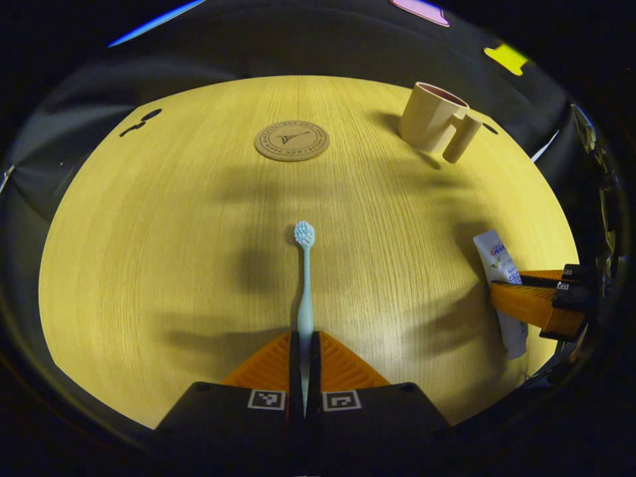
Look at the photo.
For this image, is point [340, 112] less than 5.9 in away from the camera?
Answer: No
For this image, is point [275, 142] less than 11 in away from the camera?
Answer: Yes
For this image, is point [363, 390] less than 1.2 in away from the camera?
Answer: No
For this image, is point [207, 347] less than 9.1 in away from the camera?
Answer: Yes
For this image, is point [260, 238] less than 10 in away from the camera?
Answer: Yes
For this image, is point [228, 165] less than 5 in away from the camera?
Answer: No
